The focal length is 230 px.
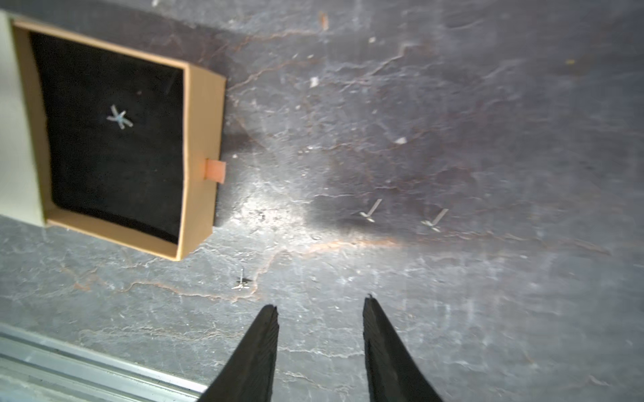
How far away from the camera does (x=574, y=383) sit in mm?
149

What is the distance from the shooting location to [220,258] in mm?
154

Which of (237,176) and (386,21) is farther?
(237,176)

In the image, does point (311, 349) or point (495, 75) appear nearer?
point (495, 75)

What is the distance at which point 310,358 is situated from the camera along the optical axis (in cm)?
17.0

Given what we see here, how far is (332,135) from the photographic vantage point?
4.81 inches

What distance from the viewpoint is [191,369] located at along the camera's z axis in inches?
7.50

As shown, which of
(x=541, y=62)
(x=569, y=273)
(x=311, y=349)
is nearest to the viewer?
(x=541, y=62)

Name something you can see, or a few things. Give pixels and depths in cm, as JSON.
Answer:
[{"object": "loose earring", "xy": [242, 281], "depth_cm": 15.7}, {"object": "drawer", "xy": [204, 115], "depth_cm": 10.6}, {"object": "grey counter", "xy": [487, 105], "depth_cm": 10.9}]

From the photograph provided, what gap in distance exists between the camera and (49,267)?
17.6cm

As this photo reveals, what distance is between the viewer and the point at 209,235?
0.143 metres

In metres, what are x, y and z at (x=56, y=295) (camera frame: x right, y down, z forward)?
(-0.213, 0.078, 0.185)

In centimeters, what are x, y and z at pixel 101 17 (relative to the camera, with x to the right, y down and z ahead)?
(-11.4, -8.8, 11.9)

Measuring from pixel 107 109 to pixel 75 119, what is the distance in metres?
0.020

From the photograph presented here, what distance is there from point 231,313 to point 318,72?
16.3 centimetres

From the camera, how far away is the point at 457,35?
0.103 meters

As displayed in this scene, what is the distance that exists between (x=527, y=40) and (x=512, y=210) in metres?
0.077

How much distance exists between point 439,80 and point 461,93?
1.2 cm
